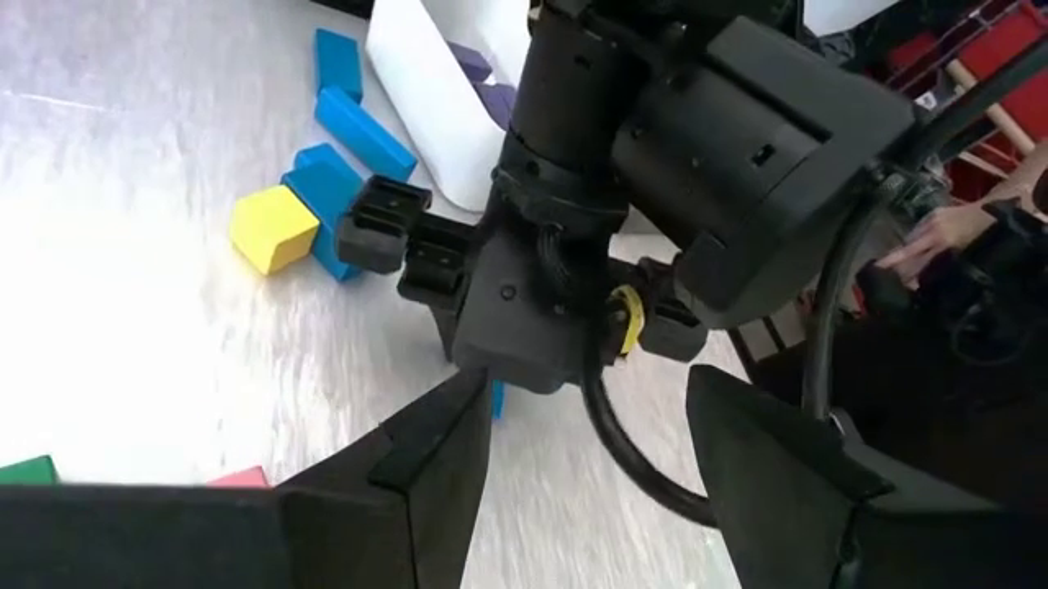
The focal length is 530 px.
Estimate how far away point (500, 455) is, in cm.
30.4
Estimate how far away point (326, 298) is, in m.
0.295
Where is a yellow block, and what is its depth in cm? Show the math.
Position in the image: (274, 223)
Edge pixels: (241, 198), (300, 257)
Apparent size = √((300 − 241)² + (257 − 198)²) = 83 px
Real size ≈ 4.1 cm
Distance = focal length × real size / apparent size = 530 × 4.1 / 83 = 26.2 cm
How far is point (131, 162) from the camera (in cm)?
27.6
